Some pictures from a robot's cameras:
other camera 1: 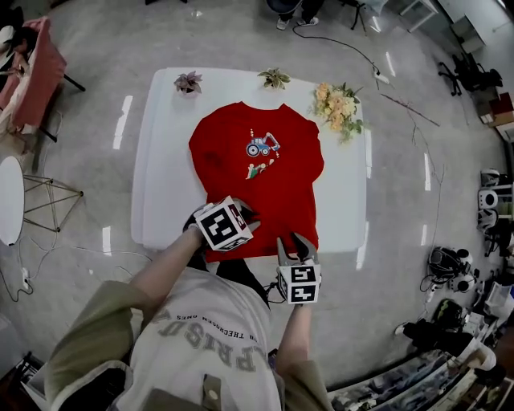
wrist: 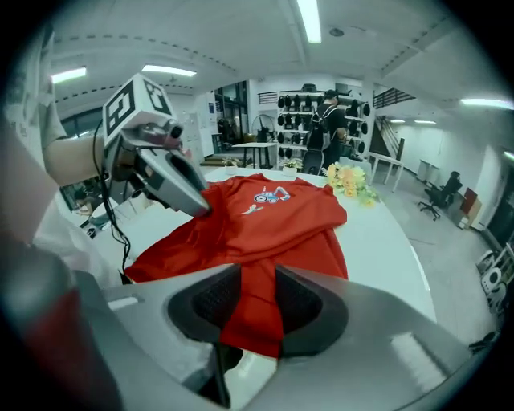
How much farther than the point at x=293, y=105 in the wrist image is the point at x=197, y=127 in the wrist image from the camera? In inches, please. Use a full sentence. Behind the point at x=293, y=105 in the wrist image, at a greater camera distance, sits the point at x=197, y=127 in the wrist image, by 55.9 inches.
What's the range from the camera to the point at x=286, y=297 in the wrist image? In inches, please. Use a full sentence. The point at x=286, y=297 in the wrist image is at a depth of 3.2 inches.
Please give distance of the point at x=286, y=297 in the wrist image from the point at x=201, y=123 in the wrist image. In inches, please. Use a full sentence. From the point at x=286, y=297 in the wrist image to the point at x=201, y=123 in the wrist image it is 212.8 inches.
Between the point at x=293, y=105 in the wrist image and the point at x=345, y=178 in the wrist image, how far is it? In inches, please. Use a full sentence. Measured in 3D, the distance from the point at x=345, y=178 in the wrist image to the point at x=293, y=105 in the wrist image is 111.3 inches.
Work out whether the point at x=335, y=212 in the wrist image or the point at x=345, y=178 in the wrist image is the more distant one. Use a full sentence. Between the point at x=335, y=212 in the wrist image and the point at x=345, y=178 in the wrist image, the object deeper in the scene is the point at x=345, y=178 in the wrist image.
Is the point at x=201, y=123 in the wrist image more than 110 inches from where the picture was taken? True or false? true
